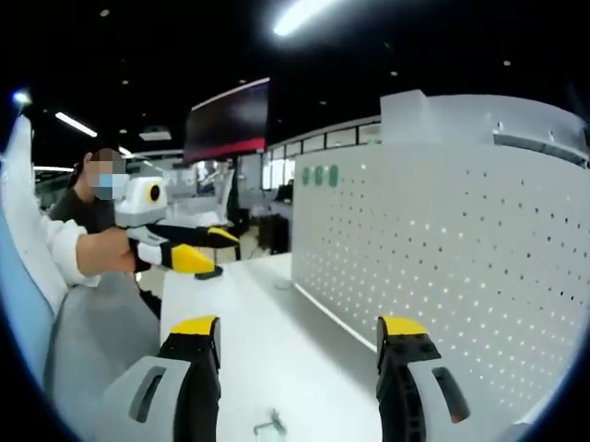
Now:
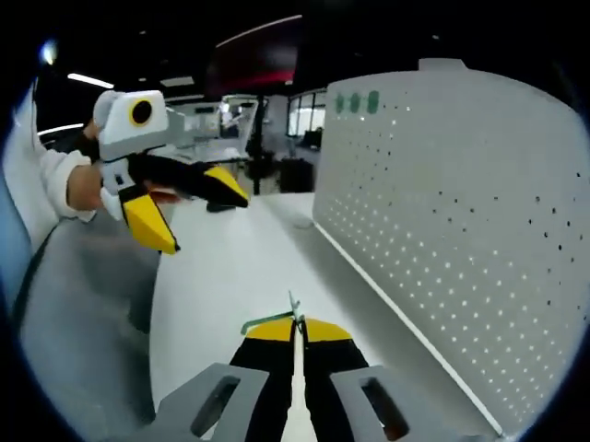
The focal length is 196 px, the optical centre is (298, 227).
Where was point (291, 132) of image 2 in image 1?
[265, 185]
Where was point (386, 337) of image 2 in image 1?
[368, 374]
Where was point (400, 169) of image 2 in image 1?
[360, 236]
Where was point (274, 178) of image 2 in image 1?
[252, 234]
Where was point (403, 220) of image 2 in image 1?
[367, 278]
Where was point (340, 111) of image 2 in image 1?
[306, 184]
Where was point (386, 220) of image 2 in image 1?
[354, 279]
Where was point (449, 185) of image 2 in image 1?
[402, 246]
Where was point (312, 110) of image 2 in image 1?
[284, 162]
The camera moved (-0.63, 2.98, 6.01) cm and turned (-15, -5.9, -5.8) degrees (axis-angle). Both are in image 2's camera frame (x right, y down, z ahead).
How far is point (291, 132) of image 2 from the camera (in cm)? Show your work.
In image 1: (265, 185)
Lens distortion: too large to triangulate
Depth ~ 485.6 cm
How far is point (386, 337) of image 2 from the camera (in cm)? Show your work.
In image 1: (368, 374)
Lens distortion: too large to triangulate
Depth ~ 23.7 cm
